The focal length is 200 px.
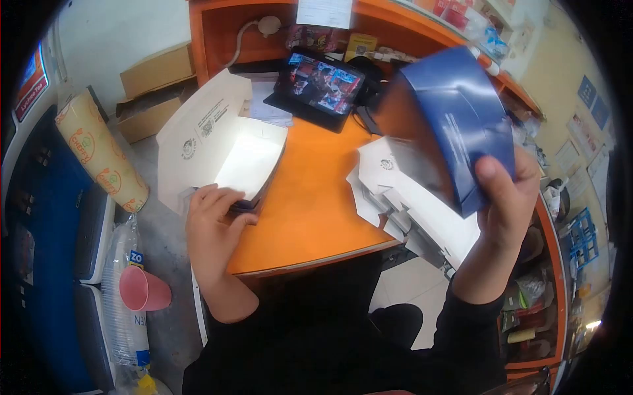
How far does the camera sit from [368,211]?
1.298 ft

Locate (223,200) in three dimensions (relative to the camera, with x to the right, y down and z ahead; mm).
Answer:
(-125, 6, 269)

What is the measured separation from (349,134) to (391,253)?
791 mm

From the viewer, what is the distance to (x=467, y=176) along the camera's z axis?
4.08 inches

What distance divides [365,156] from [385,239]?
0.189m

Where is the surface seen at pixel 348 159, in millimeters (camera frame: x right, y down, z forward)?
(95, -95, 522)

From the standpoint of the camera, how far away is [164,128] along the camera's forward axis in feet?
0.686

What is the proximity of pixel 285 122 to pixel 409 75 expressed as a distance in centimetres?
49.7

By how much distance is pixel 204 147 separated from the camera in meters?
0.313

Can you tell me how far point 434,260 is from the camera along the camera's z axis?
0.360 metres

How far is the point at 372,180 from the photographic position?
0.418 metres

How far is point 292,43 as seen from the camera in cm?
56.4

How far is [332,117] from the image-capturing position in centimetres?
59.6

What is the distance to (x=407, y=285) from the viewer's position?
1.087 meters

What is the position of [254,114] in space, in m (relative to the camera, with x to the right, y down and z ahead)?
(-0.160, -0.228, 0.523)

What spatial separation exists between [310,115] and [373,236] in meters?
0.409

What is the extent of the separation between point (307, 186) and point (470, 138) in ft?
1.251
